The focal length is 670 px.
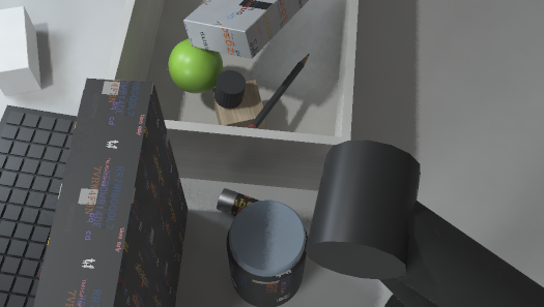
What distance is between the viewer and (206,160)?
0.74 metres

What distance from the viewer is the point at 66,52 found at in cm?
87.0

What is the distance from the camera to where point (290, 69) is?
85.9cm

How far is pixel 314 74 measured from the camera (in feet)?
2.81

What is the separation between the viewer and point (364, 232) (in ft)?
1.38

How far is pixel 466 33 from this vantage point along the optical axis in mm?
892

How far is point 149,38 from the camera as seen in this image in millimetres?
846

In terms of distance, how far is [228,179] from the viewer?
783 millimetres

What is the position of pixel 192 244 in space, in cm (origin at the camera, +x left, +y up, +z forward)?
(8.8, -10.1, 75.6)

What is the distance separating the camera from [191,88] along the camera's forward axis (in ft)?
2.51
